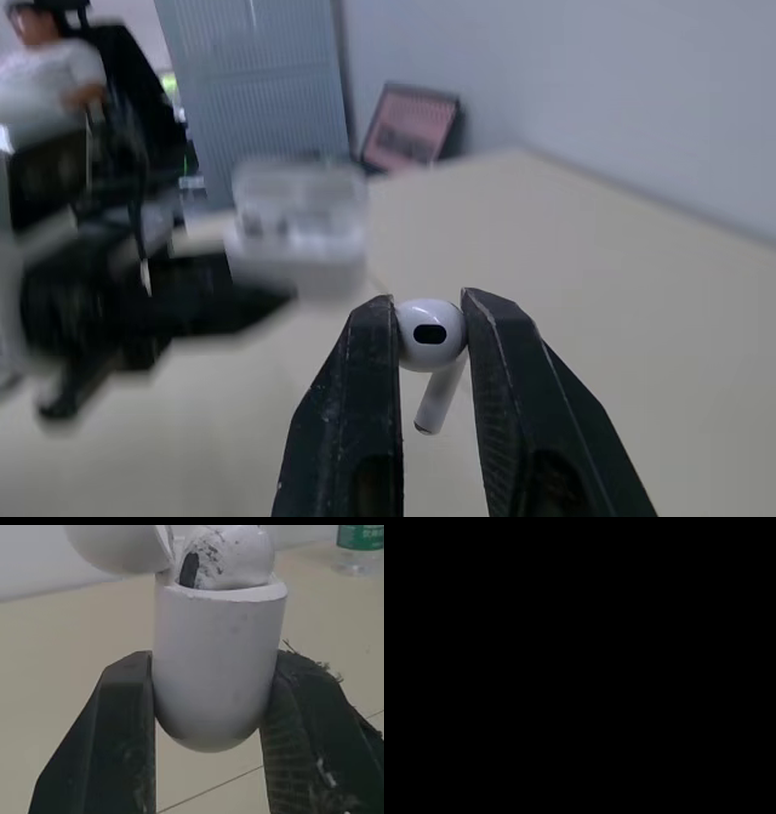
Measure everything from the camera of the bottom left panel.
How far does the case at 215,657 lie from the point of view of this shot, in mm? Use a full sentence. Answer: From the look of it, the case at 215,657 is 77 mm from the camera.
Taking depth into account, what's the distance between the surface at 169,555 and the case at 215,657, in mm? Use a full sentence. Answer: The estimated distance from the case at 215,657 to the surface at 169,555 is 17 mm.
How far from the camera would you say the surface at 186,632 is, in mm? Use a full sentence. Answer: Along the camera's viewing axis, the surface at 186,632 is 77 mm out.
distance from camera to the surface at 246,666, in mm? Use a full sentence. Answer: The depth of the surface at 246,666 is 79 mm.
